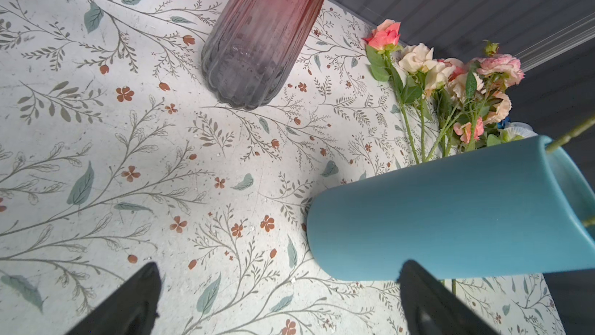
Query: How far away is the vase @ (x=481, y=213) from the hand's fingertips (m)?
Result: 0.131 m
